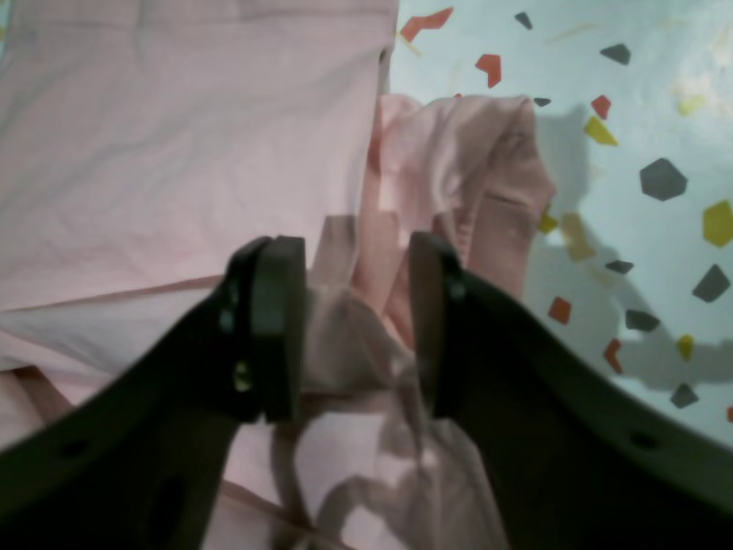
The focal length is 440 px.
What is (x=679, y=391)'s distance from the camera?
147mm

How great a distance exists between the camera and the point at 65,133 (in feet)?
0.59

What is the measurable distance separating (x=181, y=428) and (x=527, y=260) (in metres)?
0.12

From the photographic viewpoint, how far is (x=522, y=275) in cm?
14.9

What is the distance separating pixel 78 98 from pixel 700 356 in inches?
10.19

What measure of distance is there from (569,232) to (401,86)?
0.08 m

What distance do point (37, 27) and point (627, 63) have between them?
0.24 meters

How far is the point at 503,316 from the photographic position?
7.9 cm

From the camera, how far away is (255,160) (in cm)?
16.7

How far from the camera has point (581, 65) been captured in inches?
6.03

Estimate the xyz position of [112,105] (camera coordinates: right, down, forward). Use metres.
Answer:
(-0.108, -0.072, 0.181)

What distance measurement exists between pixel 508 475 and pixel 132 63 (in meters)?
0.20

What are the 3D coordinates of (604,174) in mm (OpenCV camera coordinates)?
(81, -34, 151)

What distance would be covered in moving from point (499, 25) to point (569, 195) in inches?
2.62

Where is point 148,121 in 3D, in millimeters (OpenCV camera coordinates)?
(-91, -64, 178)

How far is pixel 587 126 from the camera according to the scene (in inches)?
5.98

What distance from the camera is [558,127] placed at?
15.3cm

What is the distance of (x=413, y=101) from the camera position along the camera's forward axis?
0.531ft
